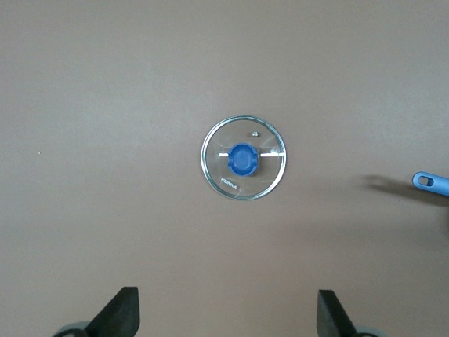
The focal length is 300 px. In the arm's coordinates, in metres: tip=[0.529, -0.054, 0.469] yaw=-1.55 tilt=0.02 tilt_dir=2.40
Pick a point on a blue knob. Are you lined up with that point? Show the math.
Blue knob: pixel (242, 155)
Spot straight below the gripper: (245, 199)
Error right in the image: about -0.003 m
Error up in the image: about 0.090 m
Image right, in the arm's axes = (cos(yaw), sin(yaw)) = (cos(-1.55), sin(-1.55)) = (0.021, -1.000)
Image up, in the arm's axes = (-sin(yaw), cos(yaw)) = (1.000, 0.021)
Move = error right * image right + error up * image up = -0.003 * (0.021, -1.000) + 0.090 * (1.000, 0.021) = (0.090, 0.005) m
New position = tip + move = (0.529, -0.054) + (0.090, 0.005) = (0.619, -0.049) m
Distance to move = sqrt(0.090^2 + 0.005^2) = 0.090 m
Lined up (within 0.02 m)? 0.090 >= 0.02, so no
